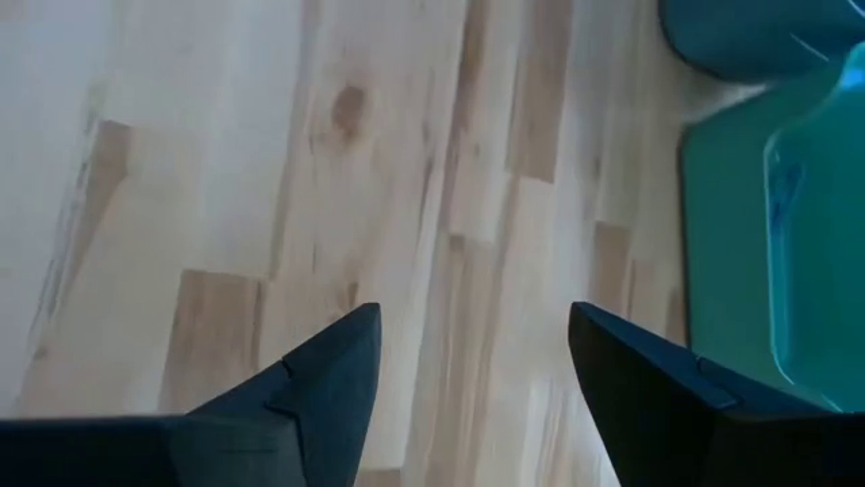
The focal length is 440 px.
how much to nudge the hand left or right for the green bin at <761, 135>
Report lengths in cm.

right: 21.8

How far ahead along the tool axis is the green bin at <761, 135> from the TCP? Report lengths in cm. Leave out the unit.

22.1

